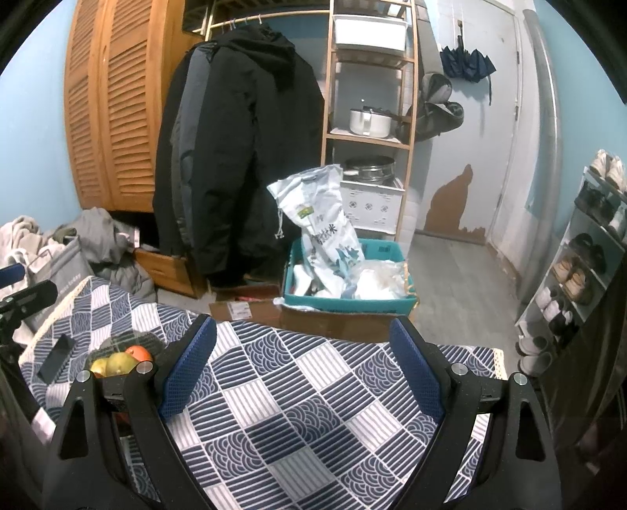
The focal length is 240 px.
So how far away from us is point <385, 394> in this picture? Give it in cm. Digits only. 36.2
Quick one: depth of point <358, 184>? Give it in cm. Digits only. 72.3
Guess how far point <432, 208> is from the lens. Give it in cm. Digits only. 150.7
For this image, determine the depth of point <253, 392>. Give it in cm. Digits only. 35.6
